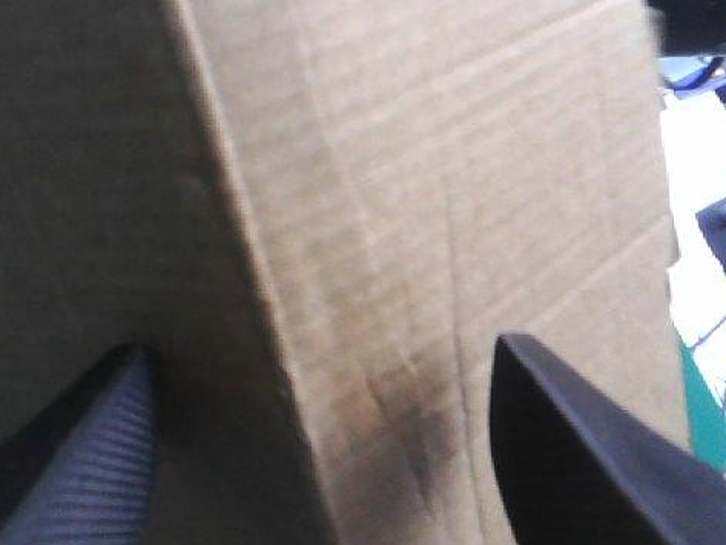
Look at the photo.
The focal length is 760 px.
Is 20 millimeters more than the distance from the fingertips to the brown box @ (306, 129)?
No.

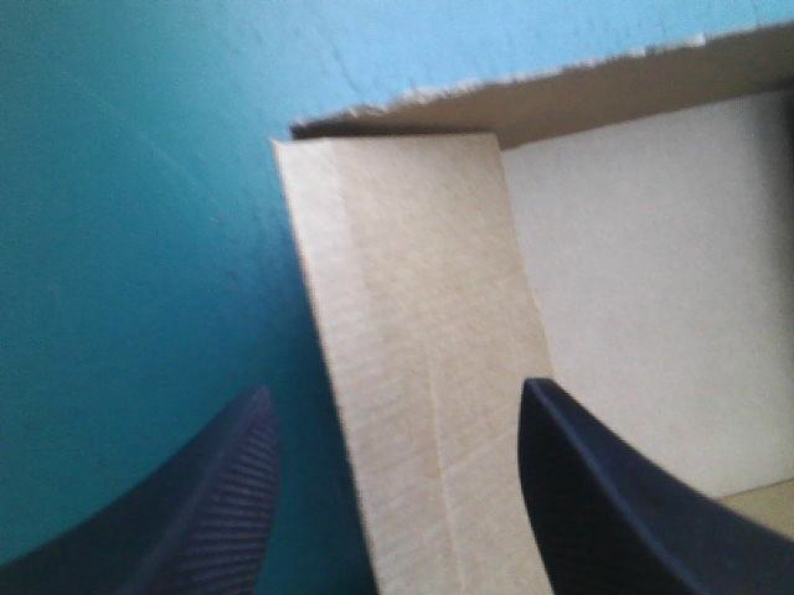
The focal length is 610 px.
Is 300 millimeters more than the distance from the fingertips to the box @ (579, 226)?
Yes.

